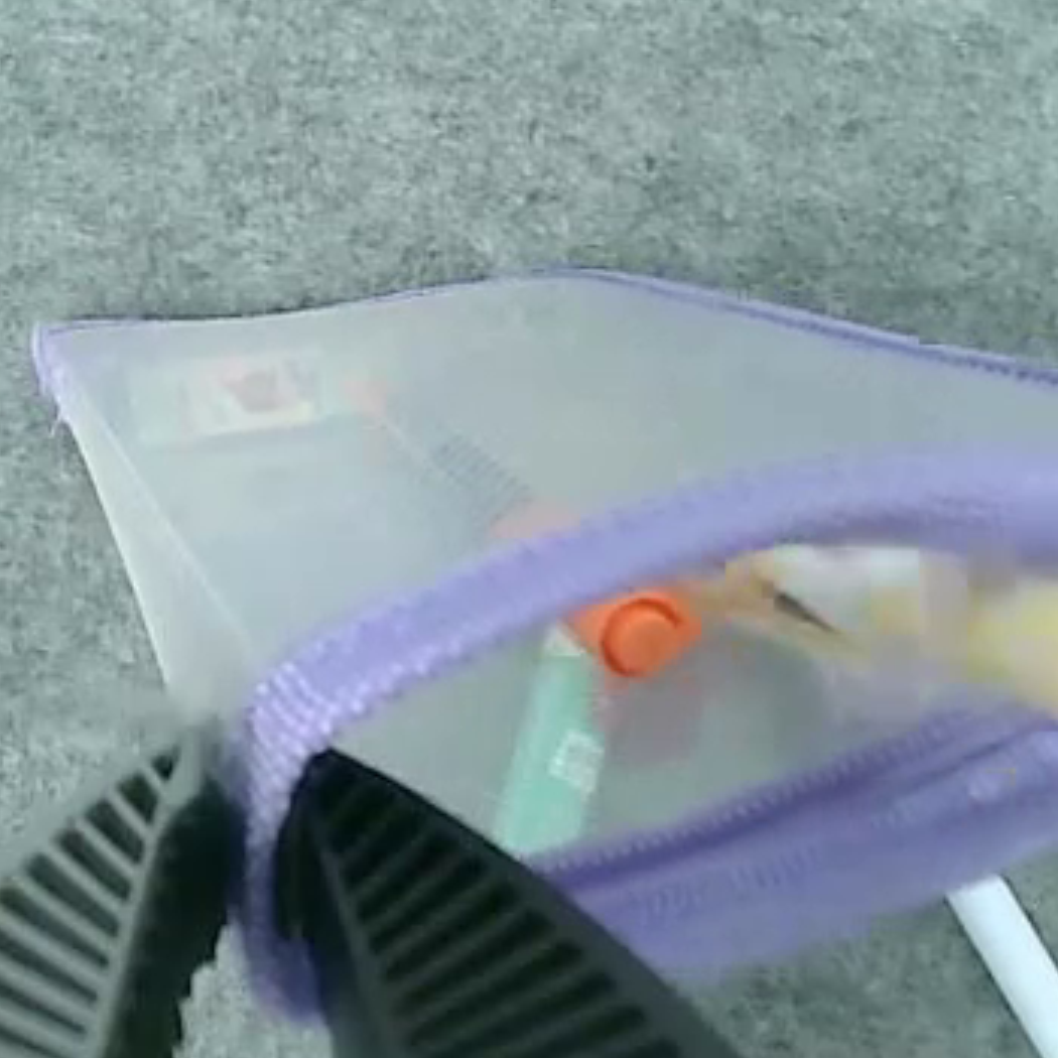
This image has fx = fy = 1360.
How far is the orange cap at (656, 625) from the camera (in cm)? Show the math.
Physical size ~ 2.4 cm
Opposite edges: (591, 652), (694, 610)
Size in the image = sqrt((694 - 591)**2 + (652 - 610)**2) = 111 px
Distance from the camera = focal length * physical size / size in the image = 1360 * 2.4 / 111 = 29.4 cm
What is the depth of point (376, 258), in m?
0.323
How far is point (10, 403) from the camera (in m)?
0.314
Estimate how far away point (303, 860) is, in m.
0.117
